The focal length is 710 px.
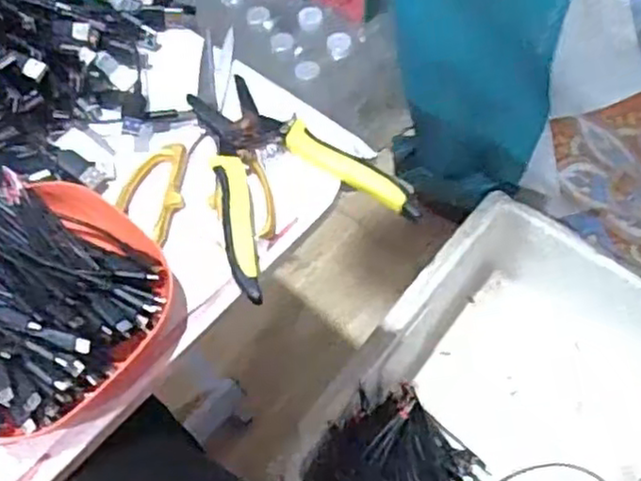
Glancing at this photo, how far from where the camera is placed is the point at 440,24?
0.693 metres

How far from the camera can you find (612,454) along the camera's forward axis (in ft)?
2.766

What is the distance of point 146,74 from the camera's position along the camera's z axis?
503mm

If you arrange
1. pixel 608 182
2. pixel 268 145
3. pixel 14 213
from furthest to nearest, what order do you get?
pixel 608 182 → pixel 268 145 → pixel 14 213

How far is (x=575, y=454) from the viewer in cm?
84.7

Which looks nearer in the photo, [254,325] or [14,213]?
[14,213]

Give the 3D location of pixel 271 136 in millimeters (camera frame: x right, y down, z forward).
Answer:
(-32, -68, 461)

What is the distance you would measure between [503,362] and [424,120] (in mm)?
321

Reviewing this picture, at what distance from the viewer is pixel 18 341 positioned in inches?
13.95

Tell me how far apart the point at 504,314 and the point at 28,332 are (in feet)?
2.276

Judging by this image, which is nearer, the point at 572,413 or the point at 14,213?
the point at 14,213

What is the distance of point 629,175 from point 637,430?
0.347 meters

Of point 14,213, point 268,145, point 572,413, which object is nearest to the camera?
point 14,213

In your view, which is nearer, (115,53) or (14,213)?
(14,213)

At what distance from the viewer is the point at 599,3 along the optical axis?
53.0 cm

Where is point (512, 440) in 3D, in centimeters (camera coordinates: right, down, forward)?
(22.7, 23.8, 85.4)

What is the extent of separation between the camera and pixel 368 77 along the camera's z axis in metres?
0.977

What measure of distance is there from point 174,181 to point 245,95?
0.264ft

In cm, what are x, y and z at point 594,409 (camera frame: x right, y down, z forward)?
(32.9, 20.3, 86.9)

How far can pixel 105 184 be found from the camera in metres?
0.457

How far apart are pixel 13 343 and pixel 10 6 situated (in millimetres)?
260

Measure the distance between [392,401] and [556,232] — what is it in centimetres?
26.8

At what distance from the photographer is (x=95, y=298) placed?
37.4cm
